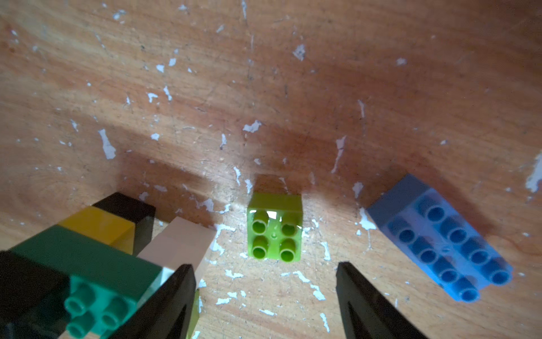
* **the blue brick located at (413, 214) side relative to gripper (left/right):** right
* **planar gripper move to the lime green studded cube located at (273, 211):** 0.4 cm right / 1.9 cm up
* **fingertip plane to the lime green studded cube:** 2.1 cm
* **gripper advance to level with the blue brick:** 1.5 cm
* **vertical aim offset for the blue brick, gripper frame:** 2.3 cm up
